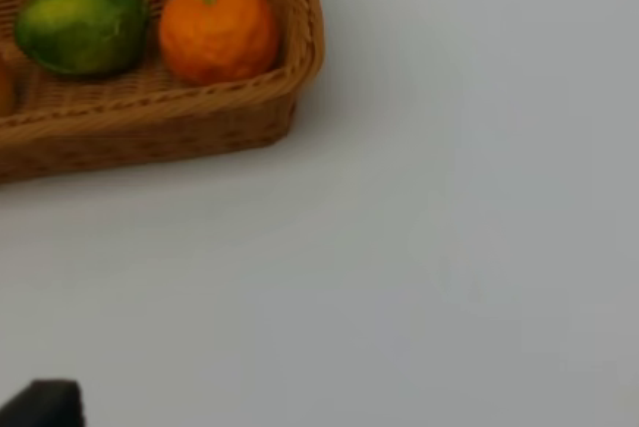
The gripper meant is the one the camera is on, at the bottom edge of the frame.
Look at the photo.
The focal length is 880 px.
Question: The gripper needs to line up with the light tan basket at [84, 135]; what side-to-side move does that take? Tell me briefly.
Answer: Should be 147 mm left.

Question: Is the light tan basket at [84, 135] still farther away than 900 mm along the line the tool tip is pointing?
Answer: Nope

